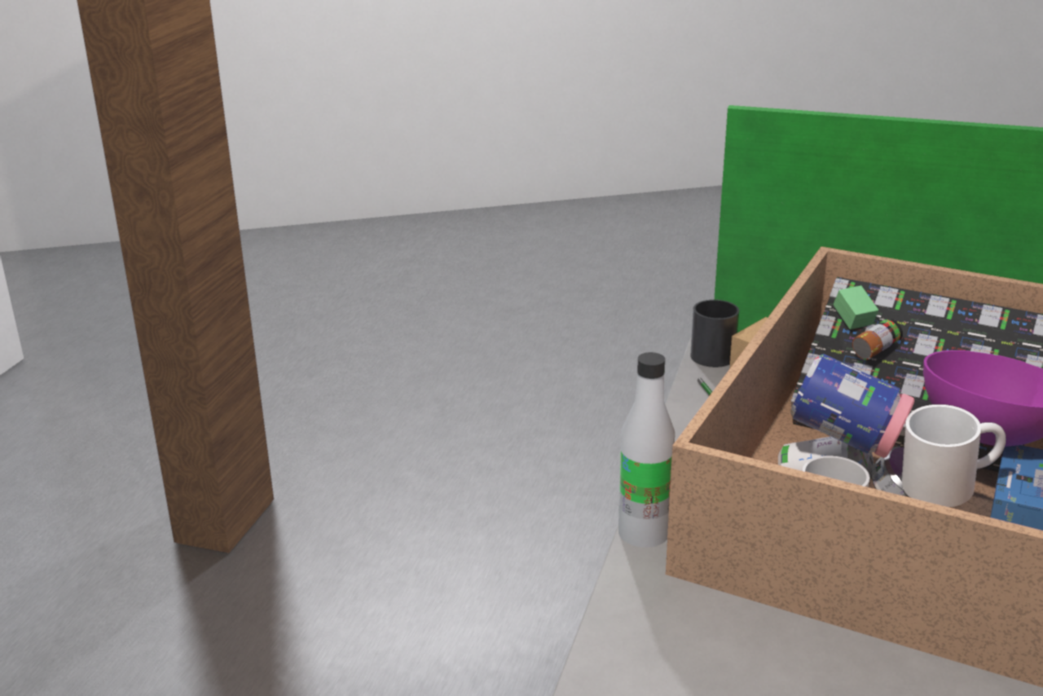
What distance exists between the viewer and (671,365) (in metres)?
3.511

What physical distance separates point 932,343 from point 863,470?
0.300 m

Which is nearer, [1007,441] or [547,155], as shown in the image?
[1007,441]

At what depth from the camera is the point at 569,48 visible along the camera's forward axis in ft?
14.683

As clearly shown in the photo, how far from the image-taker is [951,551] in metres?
1.155

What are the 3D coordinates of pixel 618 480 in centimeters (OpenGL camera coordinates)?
(24.1, -33.1, -297.9)

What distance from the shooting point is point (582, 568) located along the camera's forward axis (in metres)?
2.670

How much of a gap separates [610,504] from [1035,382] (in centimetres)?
150.6

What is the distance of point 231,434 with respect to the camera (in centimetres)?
266.7

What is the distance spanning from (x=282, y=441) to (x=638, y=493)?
197.1cm

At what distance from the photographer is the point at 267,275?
4125 millimetres

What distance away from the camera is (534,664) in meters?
2.398

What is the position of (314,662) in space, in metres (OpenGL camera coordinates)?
(-0.419, -0.636, -2.409)

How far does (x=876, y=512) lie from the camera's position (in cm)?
117.6

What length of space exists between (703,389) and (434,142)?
2.995 metres

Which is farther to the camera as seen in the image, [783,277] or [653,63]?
[653,63]

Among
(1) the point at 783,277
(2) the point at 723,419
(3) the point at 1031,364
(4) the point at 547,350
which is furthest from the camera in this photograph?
(4) the point at 547,350

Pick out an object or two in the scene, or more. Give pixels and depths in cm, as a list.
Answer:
- bottle (646, 459): 132.3 cm
- block (855, 307): 159.3 cm
